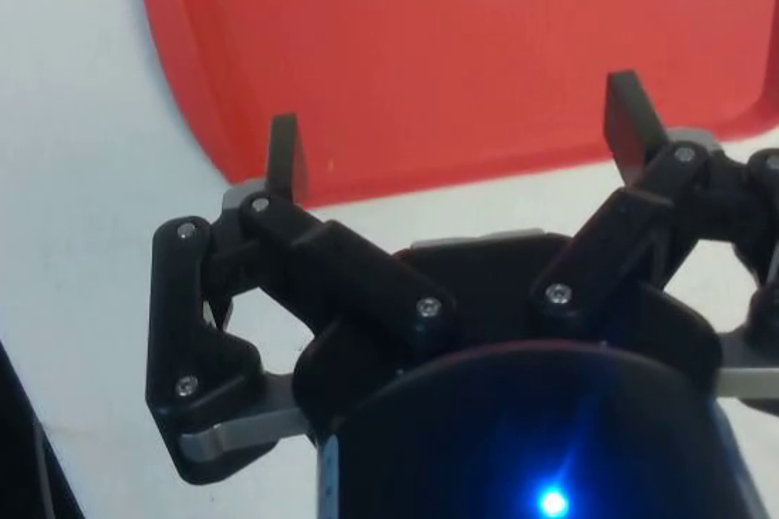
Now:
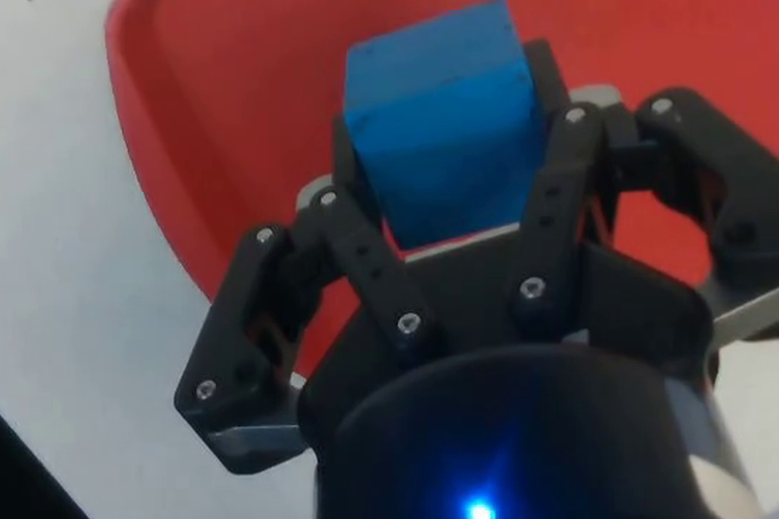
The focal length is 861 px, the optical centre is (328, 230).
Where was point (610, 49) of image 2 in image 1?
out of view
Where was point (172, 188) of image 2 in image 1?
out of view
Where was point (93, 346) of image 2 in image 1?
[46, 146]
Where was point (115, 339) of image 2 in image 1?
[69, 141]
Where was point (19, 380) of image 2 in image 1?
out of view
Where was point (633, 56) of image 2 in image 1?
out of view
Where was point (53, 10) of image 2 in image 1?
out of view
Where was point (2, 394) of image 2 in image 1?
out of view
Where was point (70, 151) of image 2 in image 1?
out of view
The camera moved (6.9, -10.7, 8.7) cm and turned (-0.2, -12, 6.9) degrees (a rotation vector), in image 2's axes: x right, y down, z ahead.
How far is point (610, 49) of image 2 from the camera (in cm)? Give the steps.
Match in image 1: out of view, so can't triangulate
Estimated depth ≈ 35.9 cm
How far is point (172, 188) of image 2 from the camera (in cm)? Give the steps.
Match in image 1: out of view, so can't triangulate
Estimated depth ≈ 38.6 cm
